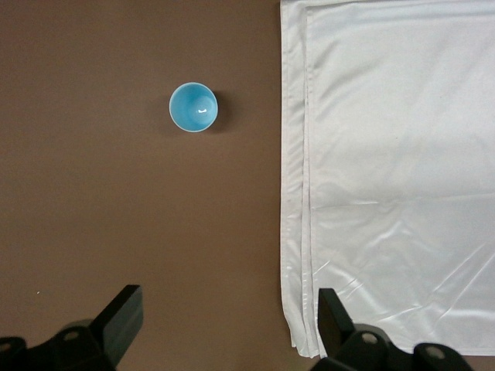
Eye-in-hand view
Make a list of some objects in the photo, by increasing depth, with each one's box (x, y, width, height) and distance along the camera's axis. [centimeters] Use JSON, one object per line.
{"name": "blue cup", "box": [169, 82, 49, 50], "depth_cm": 53.9}
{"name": "white satin cloth", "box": [281, 0, 214, 356], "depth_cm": 56.8}

